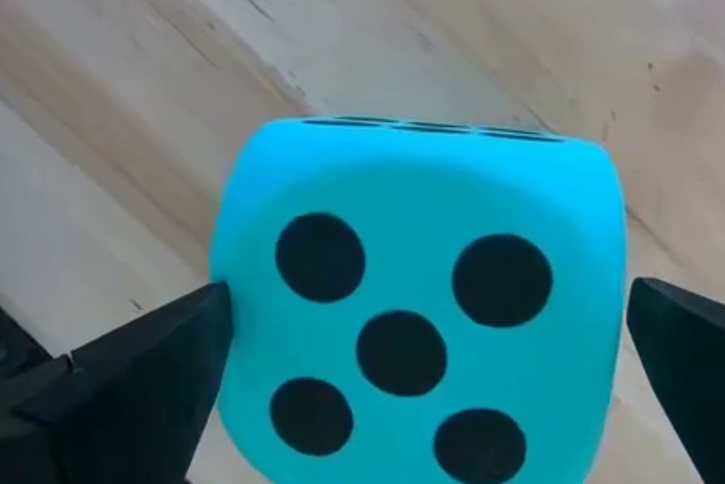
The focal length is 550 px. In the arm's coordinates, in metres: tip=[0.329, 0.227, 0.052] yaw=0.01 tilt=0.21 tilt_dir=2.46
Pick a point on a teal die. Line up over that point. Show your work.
Teal die: at (419, 255)
Where the gripper would land: (446, 313)
Error right in the picture ≈ -0.005 m
Error up in the picture ≈ 0.013 m
Picture right, in the arm's axes = (cos(yaw), sin(yaw)) = (cos(0.01), sin(0.01)) = (1.000, 0.010)
Picture up, in the arm's axes = (-sin(yaw), cos(yaw)) = (-0.010, 1.000)
Move = error right * picture right + error up * picture up = -0.005 * (1.000, 0.010) + 0.013 * (-0.010, 1.000) = (-0.005, 0.013) m
Goal = tip + move = (0.329, 0.227) + (-0.005, 0.013) = (0.324, 0.240) m
Distance to move = sqrt((-0.005)^2 + 0.013^2) = 0.014 m
Lined up before the move (within 0.02 m)? 0.014 < 0.02, so yes
